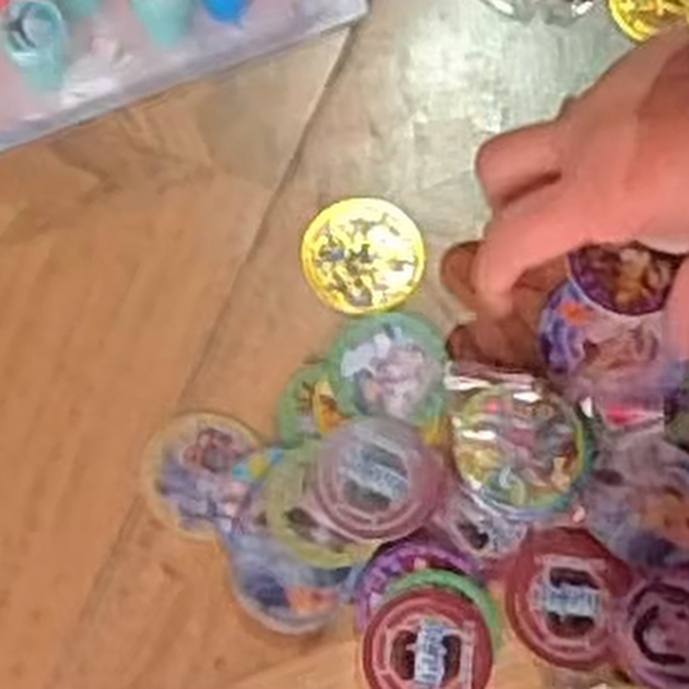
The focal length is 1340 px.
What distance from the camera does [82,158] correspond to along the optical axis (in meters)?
0.511

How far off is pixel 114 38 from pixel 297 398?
0.535 feet

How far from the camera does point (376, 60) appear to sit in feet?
1.752

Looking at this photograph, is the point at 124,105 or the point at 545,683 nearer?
the point at 545,683

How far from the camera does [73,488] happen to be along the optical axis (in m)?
0.475

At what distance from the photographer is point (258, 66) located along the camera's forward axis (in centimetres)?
53.3

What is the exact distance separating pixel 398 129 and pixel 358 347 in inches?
3.55

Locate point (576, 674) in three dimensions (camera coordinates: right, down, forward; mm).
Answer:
(80, 115, 469)

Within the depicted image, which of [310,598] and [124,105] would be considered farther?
[124,105]

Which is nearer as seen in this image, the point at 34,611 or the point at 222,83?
the point at 34,611

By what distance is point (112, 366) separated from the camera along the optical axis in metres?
0.491

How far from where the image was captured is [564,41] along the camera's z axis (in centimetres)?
53.8

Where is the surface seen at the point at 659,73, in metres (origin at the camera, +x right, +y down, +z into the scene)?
(0.100, -0.086, 0.434)

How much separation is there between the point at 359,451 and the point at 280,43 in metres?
0.170

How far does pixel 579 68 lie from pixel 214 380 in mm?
191

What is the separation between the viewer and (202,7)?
1.713ft

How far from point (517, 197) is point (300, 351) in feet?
0.324

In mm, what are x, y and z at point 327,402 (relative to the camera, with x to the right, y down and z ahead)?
(-6, 21, 484)

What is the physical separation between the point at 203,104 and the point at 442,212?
103 millimetres

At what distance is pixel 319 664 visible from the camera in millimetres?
461

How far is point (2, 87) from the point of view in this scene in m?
0.515
